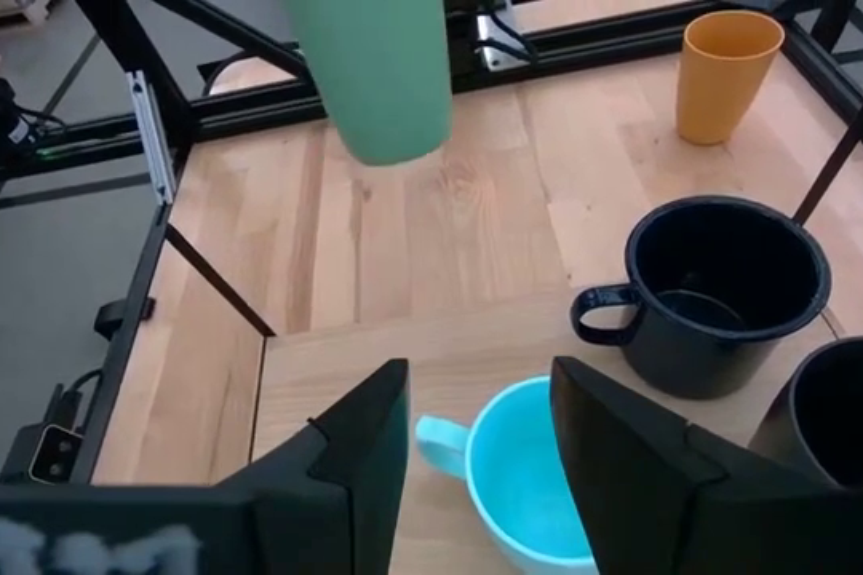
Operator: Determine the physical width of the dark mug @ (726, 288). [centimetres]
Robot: 9.3 centimeters
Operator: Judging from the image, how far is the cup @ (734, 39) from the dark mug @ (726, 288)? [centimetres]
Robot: 27.3 centimeters
